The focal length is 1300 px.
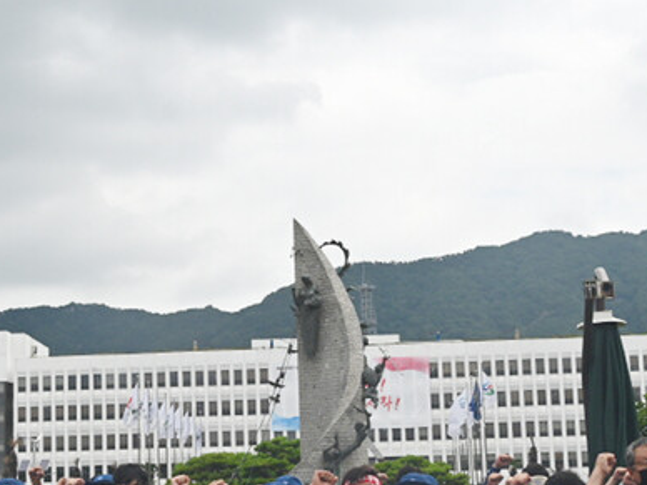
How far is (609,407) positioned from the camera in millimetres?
12507

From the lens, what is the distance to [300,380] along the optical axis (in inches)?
1182

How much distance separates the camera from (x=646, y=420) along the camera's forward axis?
2114 inches

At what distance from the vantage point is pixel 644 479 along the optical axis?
6.96 metres

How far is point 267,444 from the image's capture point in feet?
193

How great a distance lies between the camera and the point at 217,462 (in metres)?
58.4

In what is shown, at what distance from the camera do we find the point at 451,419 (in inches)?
2158

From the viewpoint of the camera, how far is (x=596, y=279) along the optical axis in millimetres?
13416
